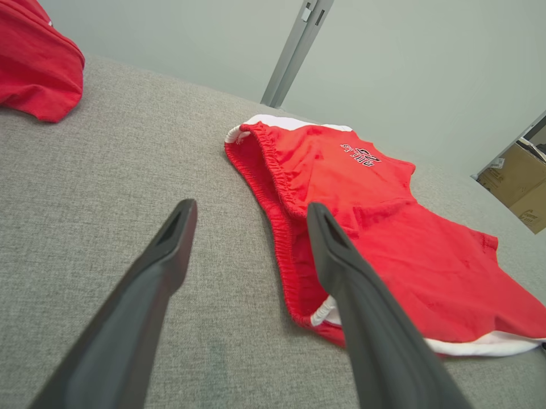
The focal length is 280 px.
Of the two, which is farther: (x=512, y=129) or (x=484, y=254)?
(x=512, y=129)

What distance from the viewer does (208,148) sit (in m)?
0.26

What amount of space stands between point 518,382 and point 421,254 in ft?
0.42

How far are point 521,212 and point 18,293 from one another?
4.995ft

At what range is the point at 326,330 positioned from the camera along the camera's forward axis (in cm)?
18.1

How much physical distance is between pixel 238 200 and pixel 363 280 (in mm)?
159

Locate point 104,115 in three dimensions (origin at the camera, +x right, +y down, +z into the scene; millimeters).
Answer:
(-148, -79, 226)

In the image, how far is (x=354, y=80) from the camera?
76.9cm

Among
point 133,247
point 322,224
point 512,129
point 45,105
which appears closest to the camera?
point 322,224

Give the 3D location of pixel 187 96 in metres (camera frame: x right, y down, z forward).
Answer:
(-0.103, -0.132, 0.324)

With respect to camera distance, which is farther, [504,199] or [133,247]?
[504,199]

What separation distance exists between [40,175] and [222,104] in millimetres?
233

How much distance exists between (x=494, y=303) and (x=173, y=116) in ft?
1.18

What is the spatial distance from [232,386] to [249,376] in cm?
1.1

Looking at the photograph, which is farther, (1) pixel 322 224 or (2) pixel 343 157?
(2) pixel 343 157

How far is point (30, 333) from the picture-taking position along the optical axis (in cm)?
11.3

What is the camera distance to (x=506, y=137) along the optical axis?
108.2cm

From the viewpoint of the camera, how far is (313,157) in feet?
1.00

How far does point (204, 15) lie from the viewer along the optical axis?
555 millimetres

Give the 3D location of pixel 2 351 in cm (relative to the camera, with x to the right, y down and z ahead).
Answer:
(-11.6, 6.4, 10.5)

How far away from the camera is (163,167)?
0.702ft

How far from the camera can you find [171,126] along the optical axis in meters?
0.26

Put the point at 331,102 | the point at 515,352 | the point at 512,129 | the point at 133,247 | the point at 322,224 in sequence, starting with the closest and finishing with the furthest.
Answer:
the point at 322,224, the point at 133,247, the point at 515,352, the point at 331,102, the point at 512,129
